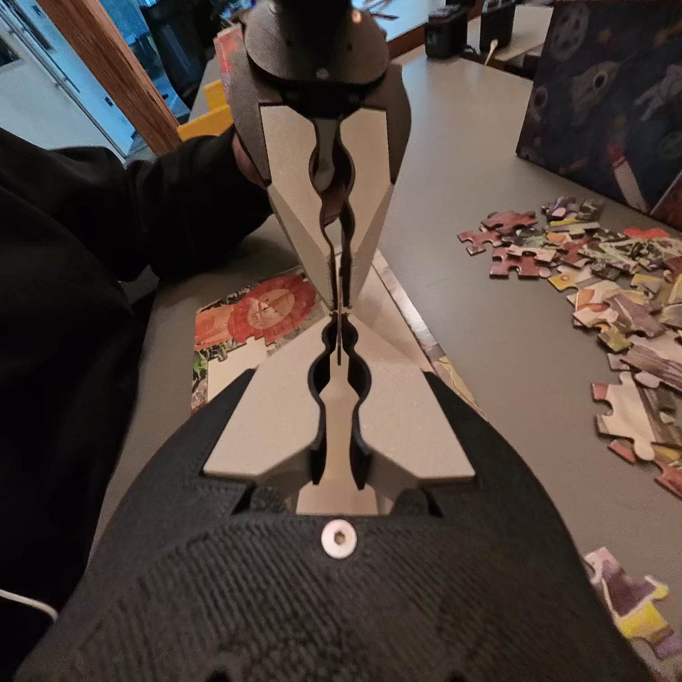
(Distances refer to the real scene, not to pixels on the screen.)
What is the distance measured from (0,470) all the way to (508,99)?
64.2 cm

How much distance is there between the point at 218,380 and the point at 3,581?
0.17 meters

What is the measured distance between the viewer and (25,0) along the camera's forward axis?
334.8 cm

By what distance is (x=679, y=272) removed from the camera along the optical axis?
18.7 centimetres

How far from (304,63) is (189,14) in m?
2.74

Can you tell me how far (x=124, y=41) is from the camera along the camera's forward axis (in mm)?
1346

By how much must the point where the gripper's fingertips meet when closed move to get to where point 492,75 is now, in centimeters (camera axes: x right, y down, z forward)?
(23.0, -38.8, 28.1)

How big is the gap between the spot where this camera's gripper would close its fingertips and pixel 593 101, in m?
0.28

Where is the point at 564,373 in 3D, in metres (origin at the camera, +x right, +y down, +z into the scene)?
(0.140, 0.020, 0.178)

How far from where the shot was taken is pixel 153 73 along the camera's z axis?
418.8 centimetres

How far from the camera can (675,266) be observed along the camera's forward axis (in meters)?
0.19

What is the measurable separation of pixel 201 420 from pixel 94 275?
310mm

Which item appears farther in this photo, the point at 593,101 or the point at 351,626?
the point at 593,101

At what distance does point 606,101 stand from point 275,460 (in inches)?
13.42

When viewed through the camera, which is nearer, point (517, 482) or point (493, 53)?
point (517, 482)

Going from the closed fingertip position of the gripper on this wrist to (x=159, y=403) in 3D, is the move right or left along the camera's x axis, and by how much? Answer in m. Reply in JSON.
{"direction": "left", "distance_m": 0.173}

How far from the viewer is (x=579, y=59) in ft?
0.74

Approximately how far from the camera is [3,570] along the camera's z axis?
0.594 ft

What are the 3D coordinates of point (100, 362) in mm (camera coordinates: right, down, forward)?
(-234, 21, 278)

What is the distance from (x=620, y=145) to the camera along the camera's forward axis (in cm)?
22.1

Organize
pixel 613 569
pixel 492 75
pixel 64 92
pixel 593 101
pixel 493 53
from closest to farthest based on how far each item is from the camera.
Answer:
pixel 613 569 < pixel 593 101 < pixel 492 75 < pixel 493 53 < pixel 64 92

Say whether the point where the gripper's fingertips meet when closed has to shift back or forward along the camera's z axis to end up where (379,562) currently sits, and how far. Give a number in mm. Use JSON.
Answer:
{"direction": "back", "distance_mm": 106}

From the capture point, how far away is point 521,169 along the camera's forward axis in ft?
0.97

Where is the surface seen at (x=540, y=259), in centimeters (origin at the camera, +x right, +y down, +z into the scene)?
(15.4, -6.3, 22.1)

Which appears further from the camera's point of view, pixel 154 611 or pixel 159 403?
pixel 159 403

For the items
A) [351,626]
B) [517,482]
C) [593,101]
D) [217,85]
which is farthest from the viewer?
[217,85]

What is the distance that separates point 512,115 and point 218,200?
372 mm
